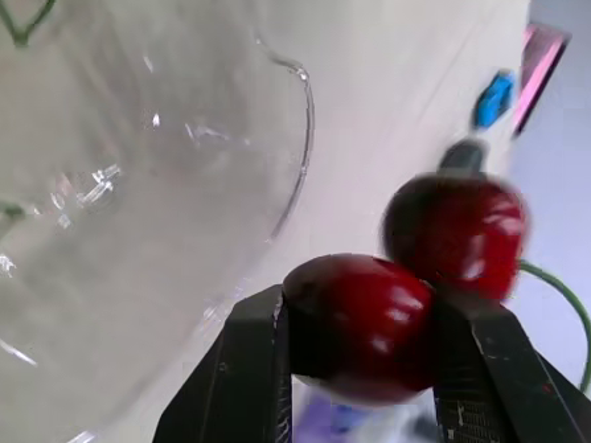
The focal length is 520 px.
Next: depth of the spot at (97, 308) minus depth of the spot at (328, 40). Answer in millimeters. -96
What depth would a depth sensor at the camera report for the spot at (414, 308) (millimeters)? 84
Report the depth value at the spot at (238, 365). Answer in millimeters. 69
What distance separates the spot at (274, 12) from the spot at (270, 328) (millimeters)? 229
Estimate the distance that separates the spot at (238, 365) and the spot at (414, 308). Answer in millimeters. 31
